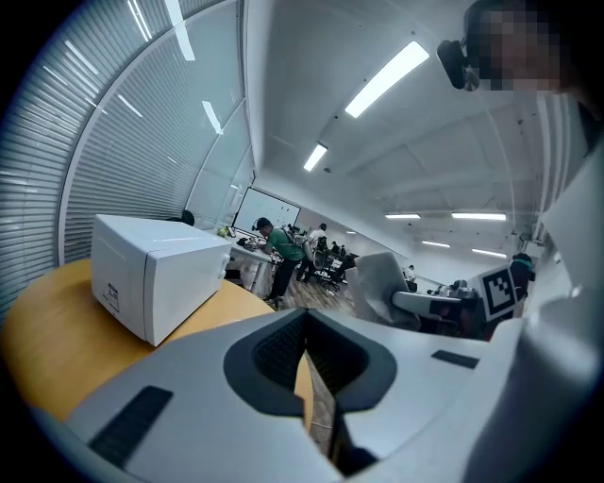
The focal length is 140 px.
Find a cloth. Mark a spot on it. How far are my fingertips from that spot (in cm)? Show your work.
Where the fingertips would meet: pixel (312, 307), depth ≈ 11.0 cm
Cloth: pixel (286, 249), depth ≈ 196.9 cm
Ahead = object depth − fingertip depth = 196.9 − 11.0 = 185.9 cm
Right of the fingertips ≈ -23.8 cm
Down from the fingertips ≈ 5.9 cm
Distance = √(ahead² + right² + down²) = √(185.9² + (-23.8)² + 5.9²) = 187.5 cm
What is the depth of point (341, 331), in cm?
7.6
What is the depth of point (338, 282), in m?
4.29
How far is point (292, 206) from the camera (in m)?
2.93
